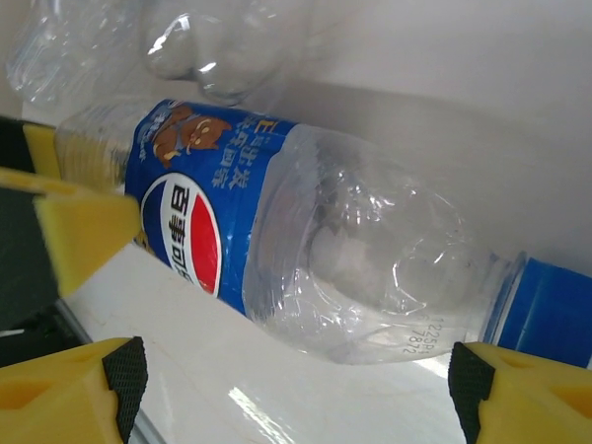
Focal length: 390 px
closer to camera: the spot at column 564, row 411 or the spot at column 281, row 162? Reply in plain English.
The spot at column 564, row 411, by the look of it.
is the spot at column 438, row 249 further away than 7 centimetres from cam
yes
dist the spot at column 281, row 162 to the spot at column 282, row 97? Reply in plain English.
About 6.5 centimetres apart.
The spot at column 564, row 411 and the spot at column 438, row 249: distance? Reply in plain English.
approx 6.5 centimetres
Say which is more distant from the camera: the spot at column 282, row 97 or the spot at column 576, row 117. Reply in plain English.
The spot at column 282, row 97 sits farther back.
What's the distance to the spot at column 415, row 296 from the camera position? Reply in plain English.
Maybe 11.9 centimetres.
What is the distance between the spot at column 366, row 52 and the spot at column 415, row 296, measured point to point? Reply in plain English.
Around 9.3 centimetres, point to point.
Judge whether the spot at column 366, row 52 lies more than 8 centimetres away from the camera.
yes
